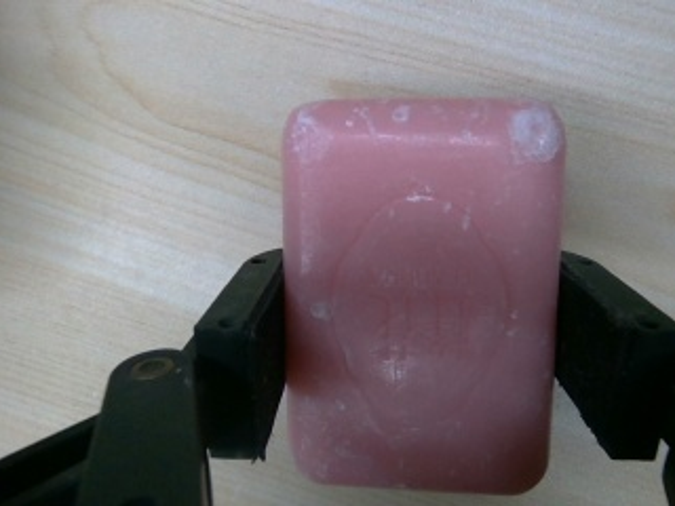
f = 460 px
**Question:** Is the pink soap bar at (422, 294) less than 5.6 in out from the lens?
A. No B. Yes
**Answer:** B. Yes

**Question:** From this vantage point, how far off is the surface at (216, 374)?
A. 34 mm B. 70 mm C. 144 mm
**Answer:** B. 70 mm

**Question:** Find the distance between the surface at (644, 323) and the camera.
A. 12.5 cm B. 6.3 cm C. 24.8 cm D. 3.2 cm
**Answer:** B. 6.3 cm

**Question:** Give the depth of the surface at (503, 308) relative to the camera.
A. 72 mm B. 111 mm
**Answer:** A. 72 mm

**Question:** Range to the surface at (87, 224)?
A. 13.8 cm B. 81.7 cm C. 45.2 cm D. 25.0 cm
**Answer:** A. 13.8 cm

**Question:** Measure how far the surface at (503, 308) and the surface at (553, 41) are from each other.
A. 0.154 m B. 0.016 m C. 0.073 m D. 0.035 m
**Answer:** C. 0.073 m

